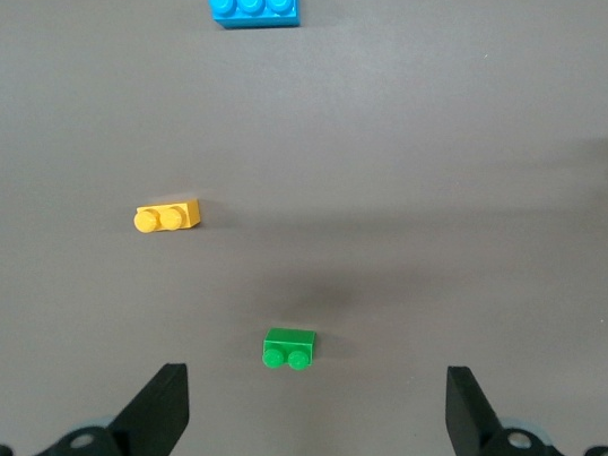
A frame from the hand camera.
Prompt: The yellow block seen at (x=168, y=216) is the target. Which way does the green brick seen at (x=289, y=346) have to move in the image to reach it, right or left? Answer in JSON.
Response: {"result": "left"}

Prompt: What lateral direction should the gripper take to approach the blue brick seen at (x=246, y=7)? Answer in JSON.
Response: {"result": "left"}

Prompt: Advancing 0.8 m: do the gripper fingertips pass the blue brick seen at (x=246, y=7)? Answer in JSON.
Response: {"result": true}

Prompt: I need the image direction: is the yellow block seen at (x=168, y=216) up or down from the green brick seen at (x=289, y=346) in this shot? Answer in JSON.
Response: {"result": "up"}

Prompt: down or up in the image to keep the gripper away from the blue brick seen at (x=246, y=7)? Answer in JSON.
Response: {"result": "down"}

